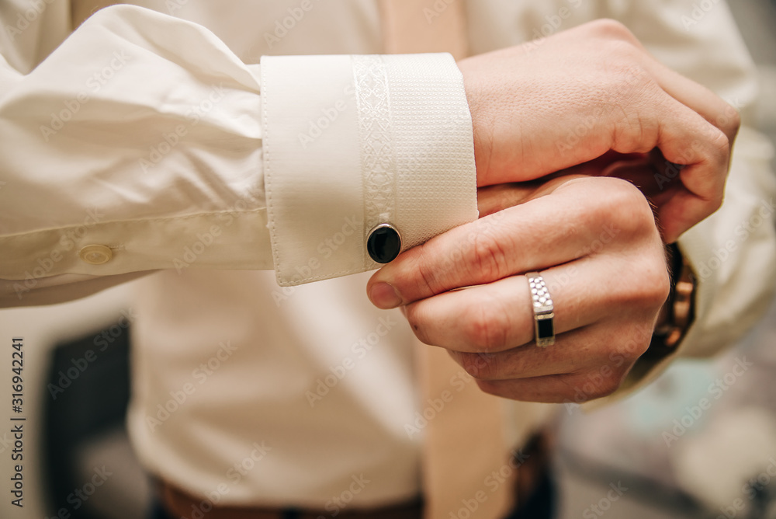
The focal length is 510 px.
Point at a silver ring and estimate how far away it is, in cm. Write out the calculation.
Position in the image: (542, 310)
Edge pixels: (535, 272), (547, 345)
Span in the image = √((547 − 535)² + (345 − 272)²) = 74 px
Physical span ≈ 2.2 cm
Distance = focal length × physical span ÷ span in the image = 510 × 2.2 ÷ 74 = 15.2 cm
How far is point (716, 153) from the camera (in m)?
0.179
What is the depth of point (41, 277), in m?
0.169
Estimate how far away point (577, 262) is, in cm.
15.8
